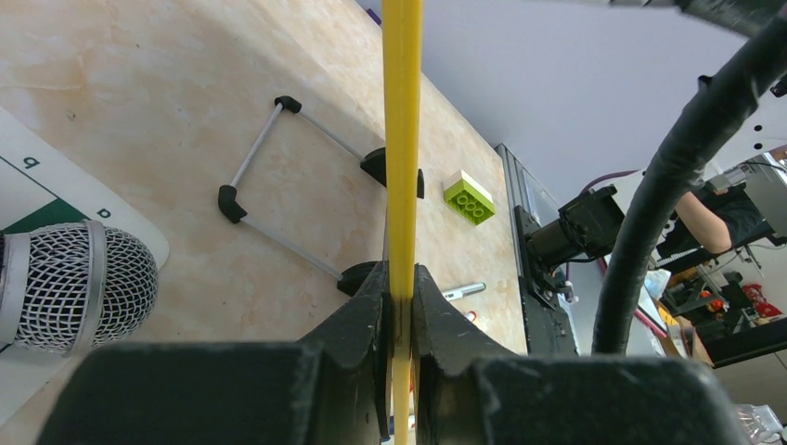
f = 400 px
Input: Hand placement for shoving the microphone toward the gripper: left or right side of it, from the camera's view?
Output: left
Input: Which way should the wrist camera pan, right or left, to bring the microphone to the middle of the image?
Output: left
